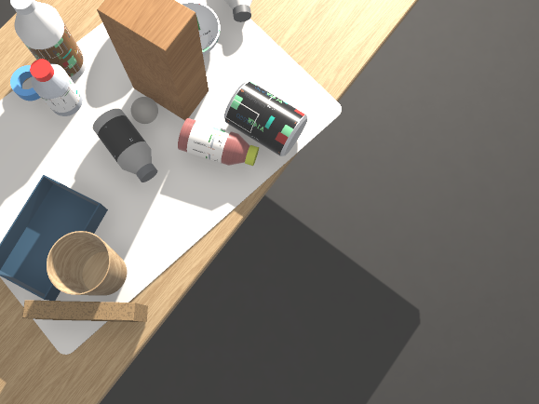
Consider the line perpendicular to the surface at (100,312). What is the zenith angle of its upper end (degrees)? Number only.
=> 0
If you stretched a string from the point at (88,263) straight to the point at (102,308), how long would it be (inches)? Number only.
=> 5
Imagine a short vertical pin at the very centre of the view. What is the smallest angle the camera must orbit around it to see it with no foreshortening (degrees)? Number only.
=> 76
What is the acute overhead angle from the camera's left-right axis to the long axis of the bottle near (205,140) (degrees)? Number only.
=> 18
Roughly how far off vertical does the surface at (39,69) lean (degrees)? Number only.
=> 90
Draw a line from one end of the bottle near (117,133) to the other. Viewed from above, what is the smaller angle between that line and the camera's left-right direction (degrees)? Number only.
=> 52
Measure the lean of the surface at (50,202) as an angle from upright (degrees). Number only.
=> 90
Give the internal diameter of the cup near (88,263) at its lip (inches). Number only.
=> 3
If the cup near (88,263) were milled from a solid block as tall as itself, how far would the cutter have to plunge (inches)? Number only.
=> 5
